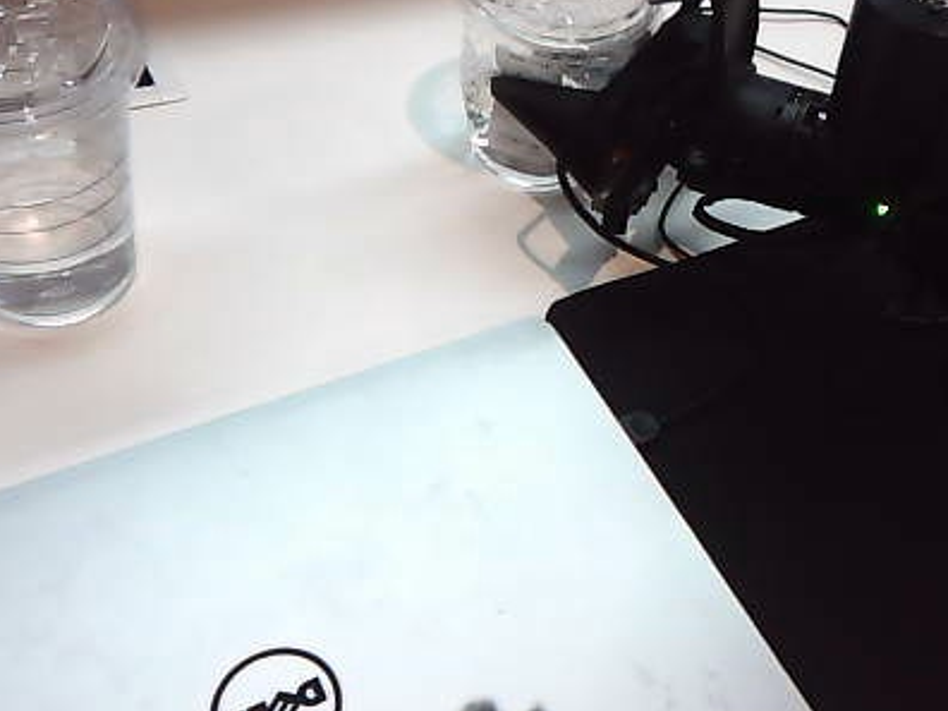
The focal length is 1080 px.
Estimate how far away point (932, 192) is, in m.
0.464
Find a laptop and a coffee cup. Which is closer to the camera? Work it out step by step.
Laptop: at (307, 647), depth ≈ 36.7 cm
Coffee cup: at (535, 37), depth ≈ 48.1 cm
Compare the depths: 36.7 < 48.1
Closer to the camera: laptop
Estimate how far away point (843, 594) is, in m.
0.436
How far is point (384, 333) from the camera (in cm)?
48.3
